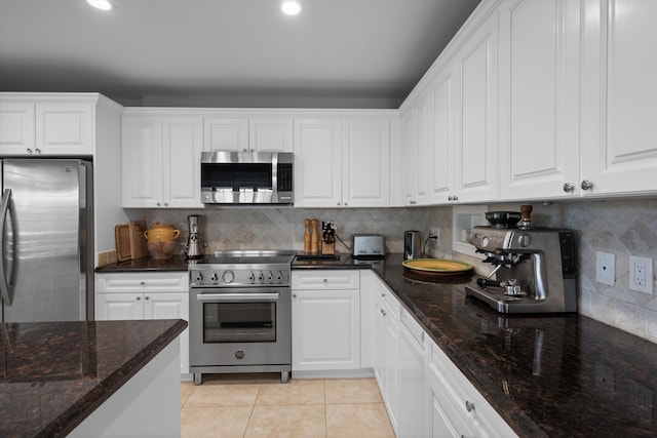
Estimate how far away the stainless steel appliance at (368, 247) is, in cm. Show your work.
Endpoints: (351, 246), (385, 246)
Real size ≈ 30.5 cm
Size in the image = 385 - 351 = 34 px
Focal length ≈ 320 px
Distance from the camera = focal length * real size / size in the image = 320 * 30.5 / 34 = 287.1 cm
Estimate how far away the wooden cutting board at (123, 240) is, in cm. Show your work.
Endpoints: (122, 224), (123, 261)
Real size ≈ 32.5 cm
Size in the image = sqrt((123 - 122)^2 + (261 - 224)^2) = 37 px
Distance from the camera = focal length * real size / size in the image = 320 * 32.5 / 37 = 281.1 cm
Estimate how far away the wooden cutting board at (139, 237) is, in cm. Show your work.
Endpoints: (136, 220), (138, 258)
Real size ≈ 34.5 cm
Size in the image = sqrt((138 - 136)^2 + (258 - 220)^2) = 38 px
Distance from the camera = focal length * real size / size in the image = 320 * 34.5 / 38 = 290.5 cm
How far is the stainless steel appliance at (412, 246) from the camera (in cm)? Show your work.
Endpoints: (413, 230), (412, 259)
Real size ≈ 24.6 cm
Size in the image = sqrt((413 - 412)^2 + (259 - 230)^2) = 29 px
Distance from the camera = focal length * real size / size in the image = 320 * 24.6 / 29 = 271.4 cm
